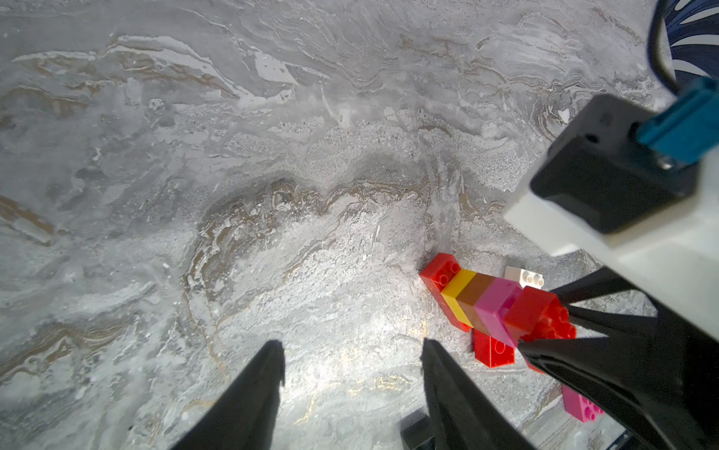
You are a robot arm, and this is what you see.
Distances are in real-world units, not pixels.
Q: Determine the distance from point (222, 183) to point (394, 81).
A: around 17.6 cm
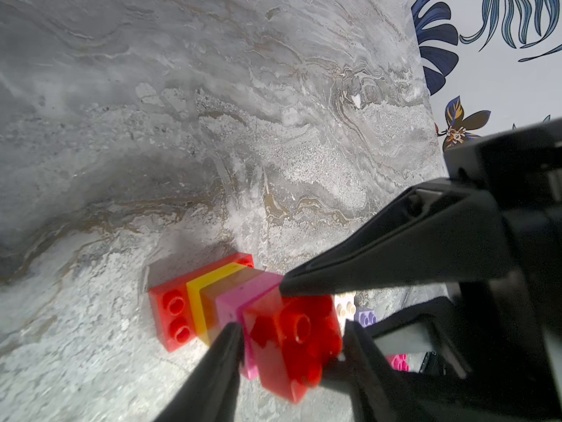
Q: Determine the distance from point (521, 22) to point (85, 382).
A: around 72.2 cm
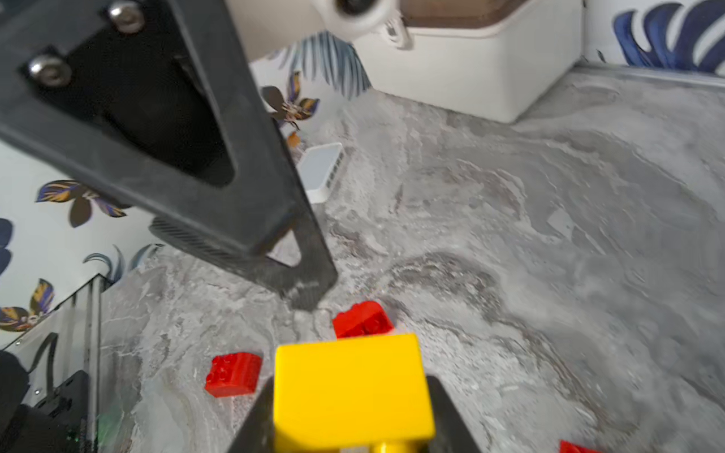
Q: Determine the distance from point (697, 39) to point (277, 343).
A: around 59.1 cm
